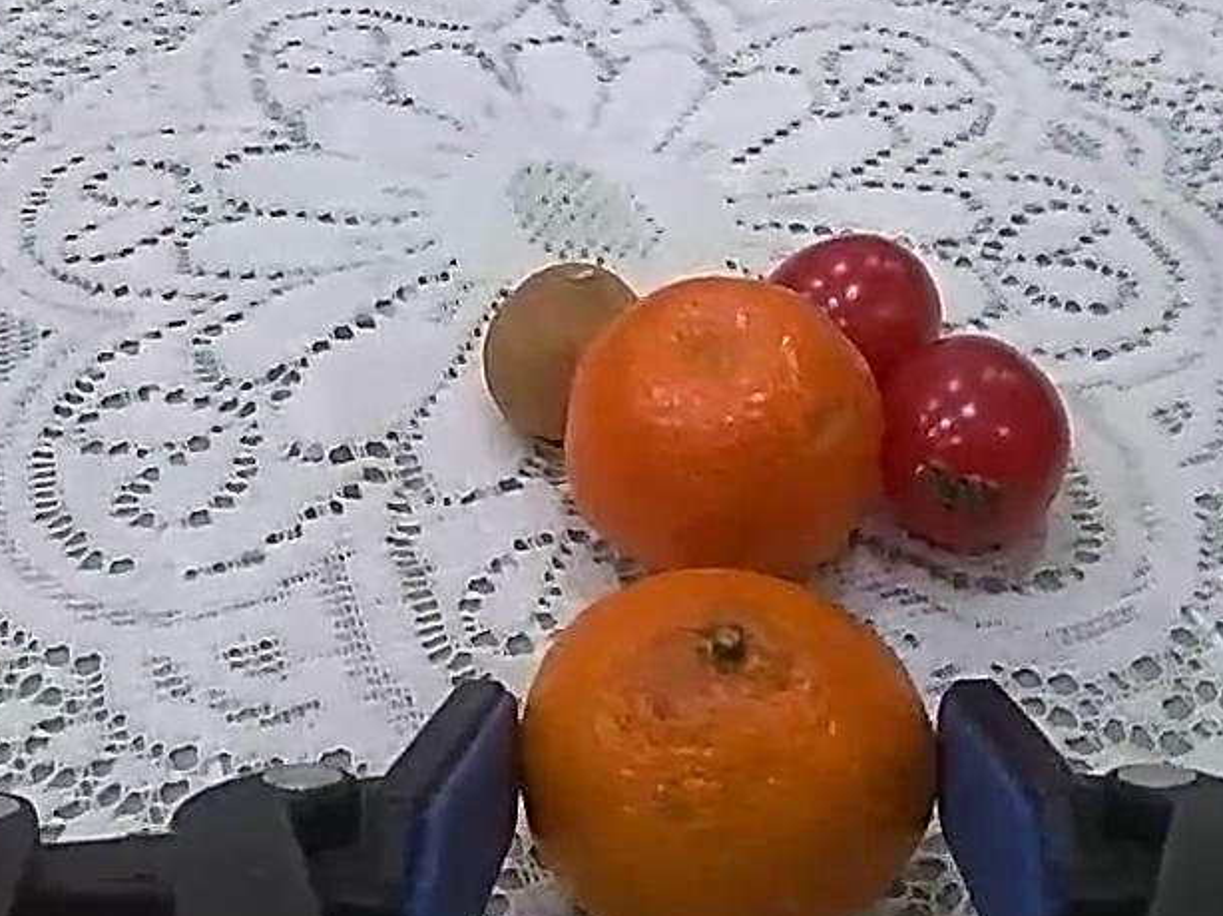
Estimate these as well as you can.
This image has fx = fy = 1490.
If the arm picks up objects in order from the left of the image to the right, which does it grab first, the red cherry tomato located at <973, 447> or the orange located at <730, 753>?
the orange
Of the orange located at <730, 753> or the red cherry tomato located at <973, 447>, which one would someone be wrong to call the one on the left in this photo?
the red cherry tomato
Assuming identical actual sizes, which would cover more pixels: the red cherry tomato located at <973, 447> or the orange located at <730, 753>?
the orange
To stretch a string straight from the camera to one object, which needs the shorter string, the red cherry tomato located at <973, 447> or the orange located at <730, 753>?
the orange
